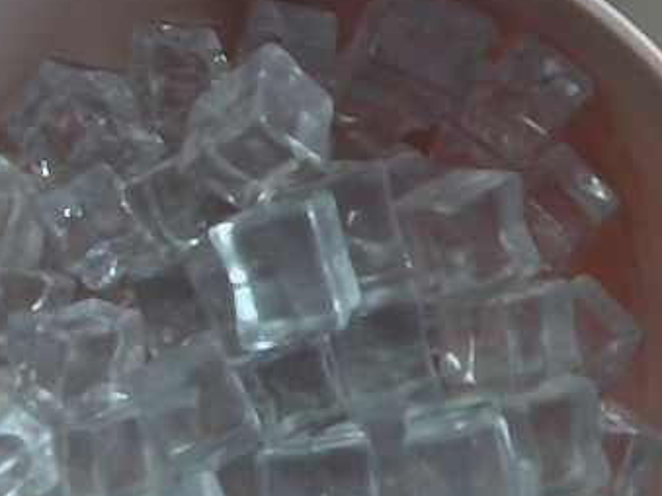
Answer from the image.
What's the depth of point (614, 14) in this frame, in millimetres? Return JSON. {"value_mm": 147}
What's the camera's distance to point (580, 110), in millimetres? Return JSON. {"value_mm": 179}
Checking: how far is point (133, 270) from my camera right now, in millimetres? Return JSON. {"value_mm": 200}
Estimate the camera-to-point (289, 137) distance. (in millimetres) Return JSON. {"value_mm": 176}
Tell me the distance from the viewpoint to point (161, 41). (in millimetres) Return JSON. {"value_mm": 202}
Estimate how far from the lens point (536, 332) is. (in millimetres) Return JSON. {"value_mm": 191}
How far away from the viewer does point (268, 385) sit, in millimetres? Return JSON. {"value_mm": 199}
